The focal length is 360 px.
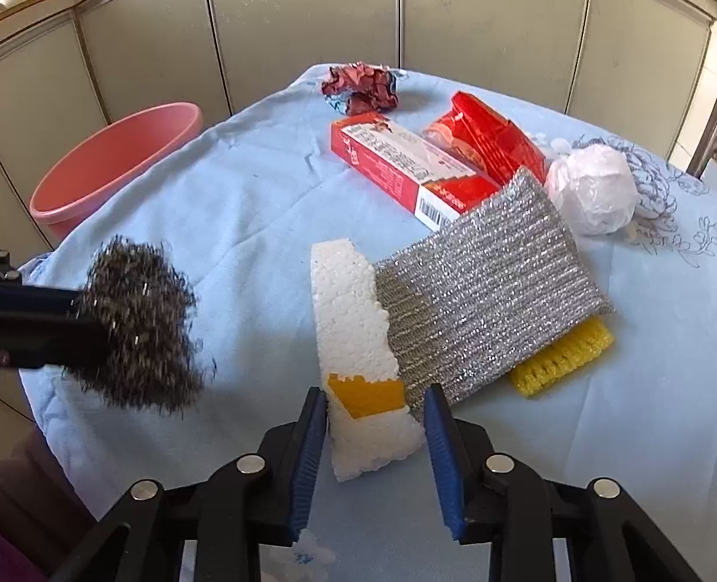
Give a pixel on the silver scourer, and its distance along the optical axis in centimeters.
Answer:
(485, 279), 15.8 centimeters

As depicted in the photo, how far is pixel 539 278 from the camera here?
0.508 ft

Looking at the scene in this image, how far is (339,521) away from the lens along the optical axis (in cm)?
11.3

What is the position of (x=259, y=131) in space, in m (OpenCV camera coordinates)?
(-0.092, -0.148, 0.304)

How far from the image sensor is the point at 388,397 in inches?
4.76

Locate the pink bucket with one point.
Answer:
(108, 161)

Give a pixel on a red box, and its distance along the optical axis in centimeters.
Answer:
(409, 161), 21.5 centimeters

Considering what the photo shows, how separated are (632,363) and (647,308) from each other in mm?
46

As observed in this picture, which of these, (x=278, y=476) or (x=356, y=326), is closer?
(x=278, y=476)

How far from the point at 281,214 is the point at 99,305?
139 mm

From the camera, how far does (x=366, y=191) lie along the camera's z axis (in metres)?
0.236

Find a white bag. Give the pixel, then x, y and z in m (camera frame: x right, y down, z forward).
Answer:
(592, 188), at (0.139, -0.063, 0.179)

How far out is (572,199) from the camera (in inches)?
7.39

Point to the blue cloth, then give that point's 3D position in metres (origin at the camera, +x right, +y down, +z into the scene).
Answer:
[208, 220], at (-0.100, -0.047, 0.226)

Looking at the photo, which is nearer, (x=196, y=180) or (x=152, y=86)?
(x=196, y=180)

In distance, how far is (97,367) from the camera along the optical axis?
0.098 m

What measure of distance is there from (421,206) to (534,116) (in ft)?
0.645

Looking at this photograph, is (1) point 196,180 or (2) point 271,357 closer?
(2) point 271,357

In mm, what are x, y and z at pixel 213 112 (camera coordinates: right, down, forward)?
(-357, -435, 759)

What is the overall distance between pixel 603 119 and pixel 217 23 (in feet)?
3.014

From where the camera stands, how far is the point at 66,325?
3.45 inches

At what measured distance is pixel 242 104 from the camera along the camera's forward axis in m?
0.746

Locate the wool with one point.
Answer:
(143, 326)
